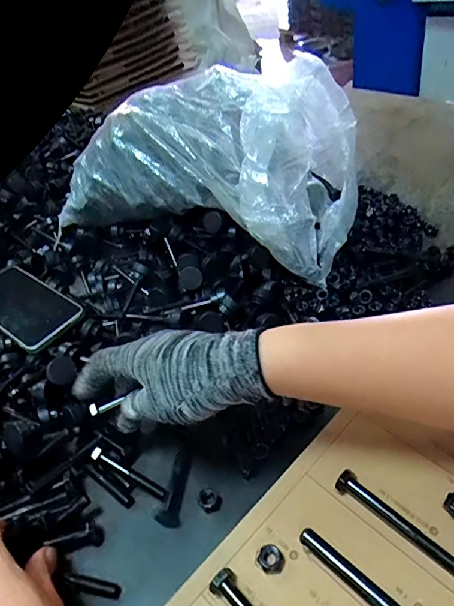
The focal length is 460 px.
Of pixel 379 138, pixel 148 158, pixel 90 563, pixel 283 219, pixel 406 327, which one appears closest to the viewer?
pixel 406 327

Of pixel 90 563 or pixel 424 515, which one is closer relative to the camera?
pixel 424 515

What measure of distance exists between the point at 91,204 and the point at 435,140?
1.845 feet

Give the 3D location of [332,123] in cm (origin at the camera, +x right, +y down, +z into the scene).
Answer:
(12.8, -21.8, 55.8)

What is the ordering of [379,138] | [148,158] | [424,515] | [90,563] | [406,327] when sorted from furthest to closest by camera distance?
1. [379,138]
2. [148,158]
3. [90,563]
4. [424,515]
5. [406,327]

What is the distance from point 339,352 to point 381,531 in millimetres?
133

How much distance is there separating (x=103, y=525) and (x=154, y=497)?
4.6cm

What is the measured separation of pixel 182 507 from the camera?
373 millimetres

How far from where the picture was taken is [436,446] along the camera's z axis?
0.343m

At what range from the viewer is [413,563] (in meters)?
0.294

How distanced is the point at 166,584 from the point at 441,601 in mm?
185

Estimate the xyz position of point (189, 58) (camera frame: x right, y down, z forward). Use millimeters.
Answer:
(-105, -687, 1290)

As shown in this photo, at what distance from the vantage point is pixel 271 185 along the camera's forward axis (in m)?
0.482

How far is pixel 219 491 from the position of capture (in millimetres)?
377

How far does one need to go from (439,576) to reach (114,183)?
0.507 meters

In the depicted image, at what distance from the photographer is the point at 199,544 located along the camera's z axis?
1.152ft

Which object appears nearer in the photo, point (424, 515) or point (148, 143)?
point (424, 515)

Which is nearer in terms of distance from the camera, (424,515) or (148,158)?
(424,515)

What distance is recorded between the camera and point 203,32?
2457 millimetres

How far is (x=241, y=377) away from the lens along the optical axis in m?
0.295

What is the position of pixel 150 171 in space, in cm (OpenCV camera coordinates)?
(-9.0, -15.5, 54.2)

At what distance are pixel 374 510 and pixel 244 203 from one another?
1.061 feet

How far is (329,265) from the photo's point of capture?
1.750ft
